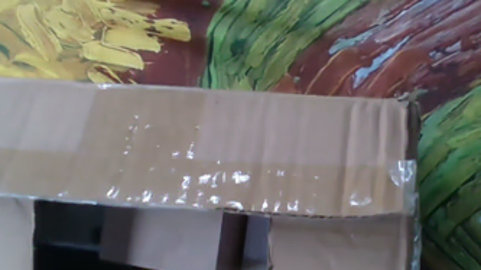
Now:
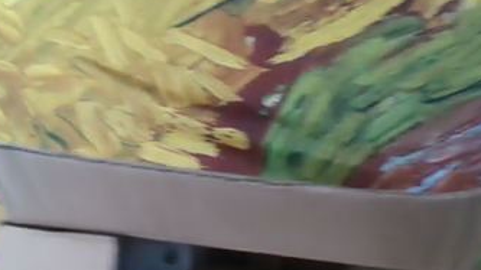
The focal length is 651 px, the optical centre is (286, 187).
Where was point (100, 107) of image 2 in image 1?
[39, 9]
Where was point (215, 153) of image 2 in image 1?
[158, 48]
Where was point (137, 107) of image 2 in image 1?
[77, 5]
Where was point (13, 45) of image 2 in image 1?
out of view
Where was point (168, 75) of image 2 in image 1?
out of view
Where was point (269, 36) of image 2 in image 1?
out of view
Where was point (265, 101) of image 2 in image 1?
out of view
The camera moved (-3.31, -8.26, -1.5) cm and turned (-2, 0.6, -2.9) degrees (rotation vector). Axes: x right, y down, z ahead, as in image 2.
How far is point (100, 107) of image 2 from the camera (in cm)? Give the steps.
Same point in image 1: (39, 9)
Lens distortion: small
With the camera's turn undone = (39, 9) rotated by (2, -0.6, 2.9) degrees = (39, -29)
Disparity in y = -29 - 107 = -136 px
Pixels from centre = -29 - 187 = -216 px
Depth = (focal length × move down - pixels from centre × move ahead) / disparity = (651 × (-8.26) - (-216) × (-1.5)) / (-136) = (-5377.26 - 324) / (-136) = -5701.26 / (-136) = 41.9 cm
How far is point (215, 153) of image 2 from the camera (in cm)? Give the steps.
Same point in image 1: (158, 48)
Lens distortion: small
With the camera's turn undone = (158, 48) rotated by (2, -0.6, 2.9) degrees = (158, 17)
Disparity in y = 17 - 153 = -136 px
Pixels from centre = 17 - 187 = -170 px
Depth = (focal length × move down - pixels from centre × move ahead) / disparity = (651 × (-8.26) - (-170) × (-1.5)) / (-136) = (-5377.26 - 255) / (-136) = -5632.26 / (-136) = 41.4 cm
